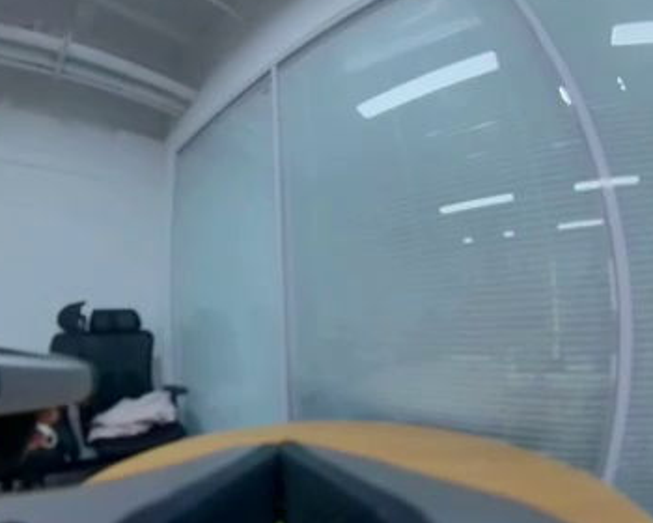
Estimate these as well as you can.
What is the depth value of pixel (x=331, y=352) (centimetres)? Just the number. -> 96.4
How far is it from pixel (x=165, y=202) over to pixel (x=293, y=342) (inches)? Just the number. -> 63.6
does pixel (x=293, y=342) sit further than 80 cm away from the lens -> yes
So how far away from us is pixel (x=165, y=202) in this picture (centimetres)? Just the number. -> 194.8
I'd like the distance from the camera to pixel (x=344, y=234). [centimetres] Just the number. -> 100.1
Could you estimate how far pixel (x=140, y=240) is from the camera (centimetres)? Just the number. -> 180.0
